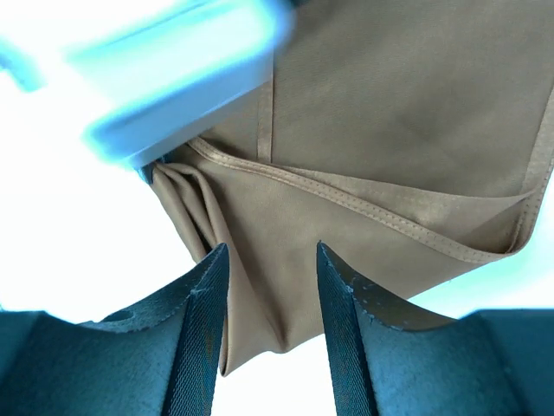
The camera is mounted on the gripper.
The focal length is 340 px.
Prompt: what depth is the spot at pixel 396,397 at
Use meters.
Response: Approx. 0.061m

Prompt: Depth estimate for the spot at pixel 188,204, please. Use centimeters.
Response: Approx. 20.9cm

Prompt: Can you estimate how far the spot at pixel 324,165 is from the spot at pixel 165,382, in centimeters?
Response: Approx. 15.3cm

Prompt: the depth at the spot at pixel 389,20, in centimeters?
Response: Approx. 17.8cm

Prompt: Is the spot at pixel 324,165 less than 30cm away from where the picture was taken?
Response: Yes

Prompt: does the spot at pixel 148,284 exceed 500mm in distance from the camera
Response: No

